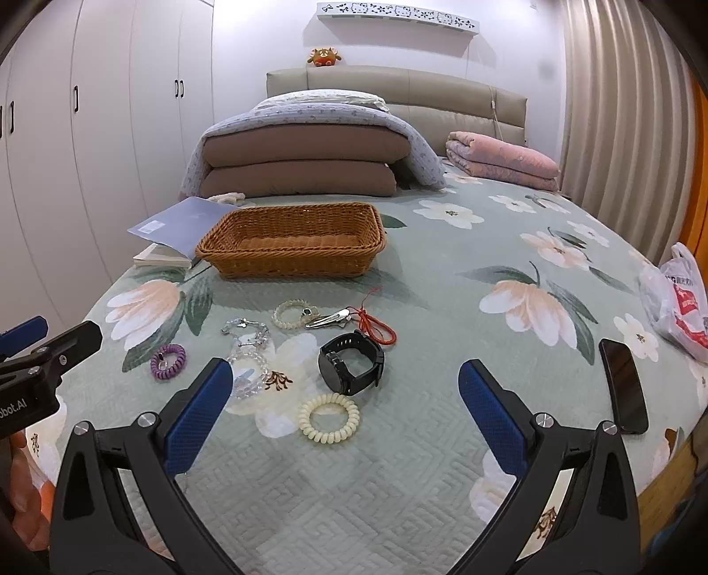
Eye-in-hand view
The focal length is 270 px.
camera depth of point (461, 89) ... 55.4 in
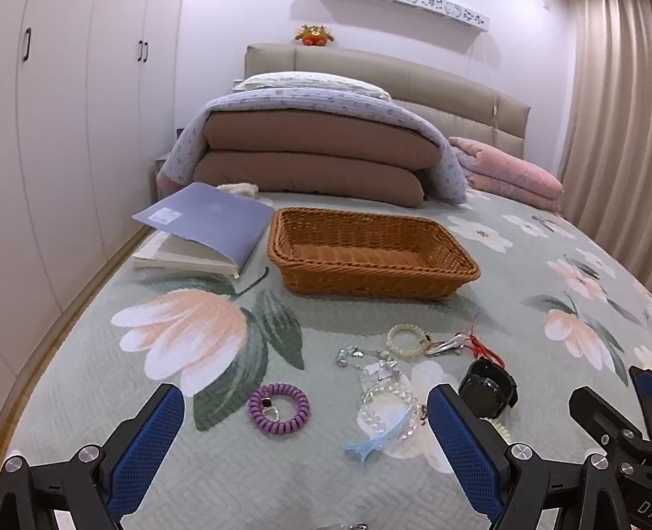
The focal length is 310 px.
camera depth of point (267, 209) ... 24.7 in
